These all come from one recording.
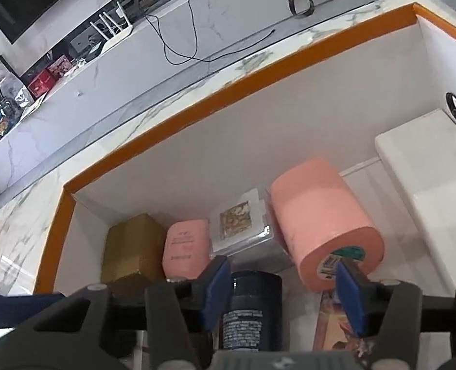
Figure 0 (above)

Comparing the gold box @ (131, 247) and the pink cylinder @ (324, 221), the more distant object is the gold box.
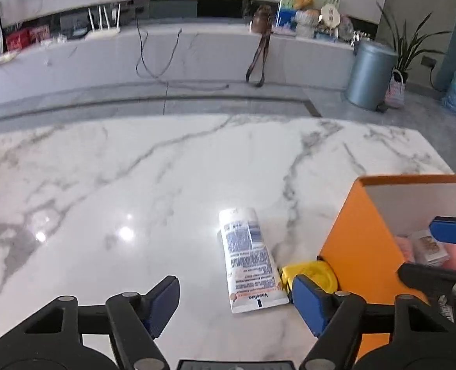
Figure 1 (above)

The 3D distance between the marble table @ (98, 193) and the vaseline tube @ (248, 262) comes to 21.9 cm.
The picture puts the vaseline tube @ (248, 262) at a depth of 28.1 cm.
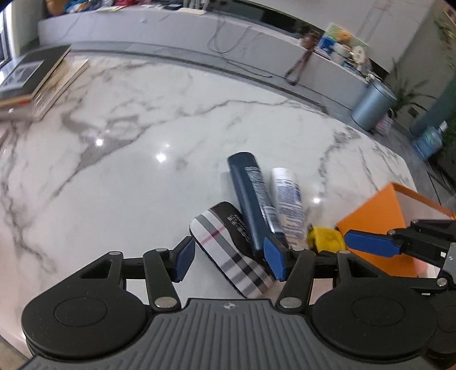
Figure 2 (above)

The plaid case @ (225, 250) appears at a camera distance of 20.6 cm.
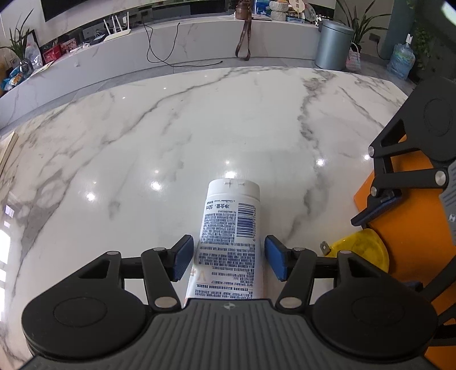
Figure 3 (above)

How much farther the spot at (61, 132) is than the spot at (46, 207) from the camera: 7.8 cm.
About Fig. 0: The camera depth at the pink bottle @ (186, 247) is 26.4 cm.
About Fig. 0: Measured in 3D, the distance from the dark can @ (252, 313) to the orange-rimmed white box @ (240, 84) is 14.4 cm.
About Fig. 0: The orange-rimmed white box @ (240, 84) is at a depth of 22.5 cm.
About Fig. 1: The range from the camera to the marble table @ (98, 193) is 36.1 cm.
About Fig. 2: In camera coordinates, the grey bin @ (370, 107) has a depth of 129.8 cm.
